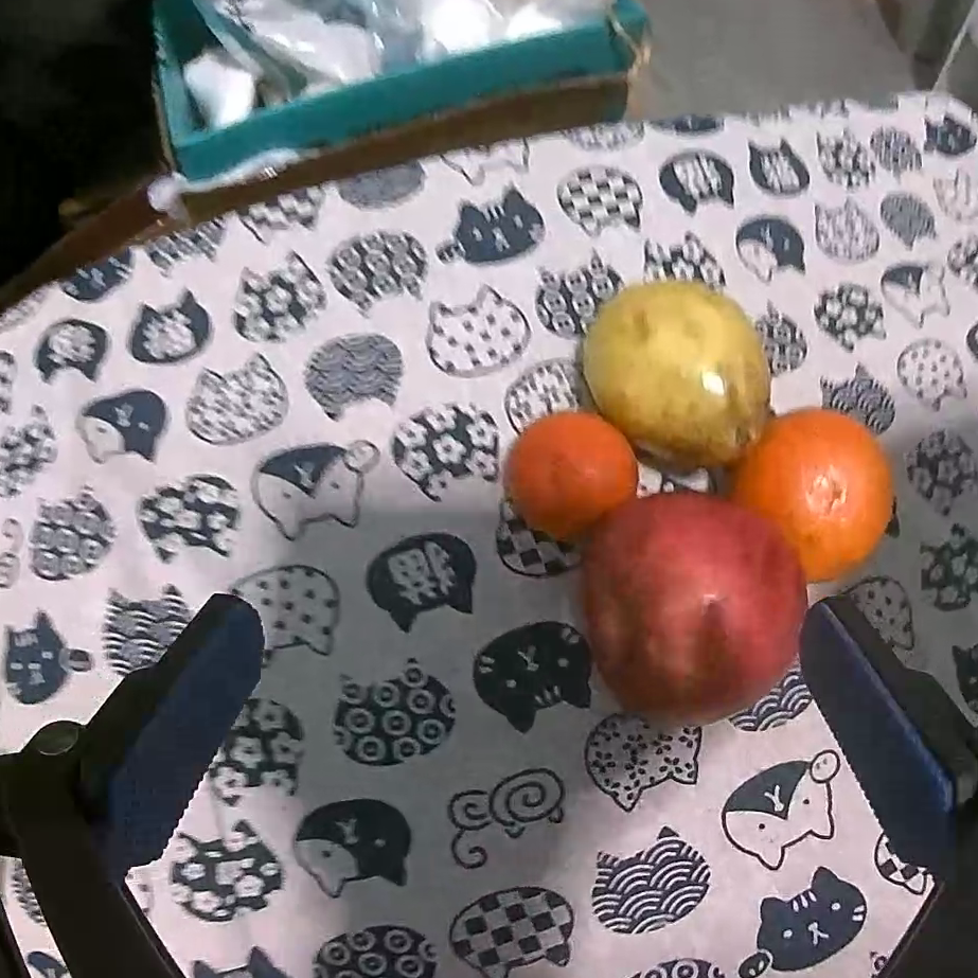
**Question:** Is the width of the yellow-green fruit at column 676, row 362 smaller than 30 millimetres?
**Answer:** No.

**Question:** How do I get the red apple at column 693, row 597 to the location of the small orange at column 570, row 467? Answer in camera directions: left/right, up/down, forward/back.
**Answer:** 30 millimetres to the left, then 31 millimetres up, then 46 millimetres forward.

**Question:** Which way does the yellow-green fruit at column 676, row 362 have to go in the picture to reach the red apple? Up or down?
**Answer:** Down.

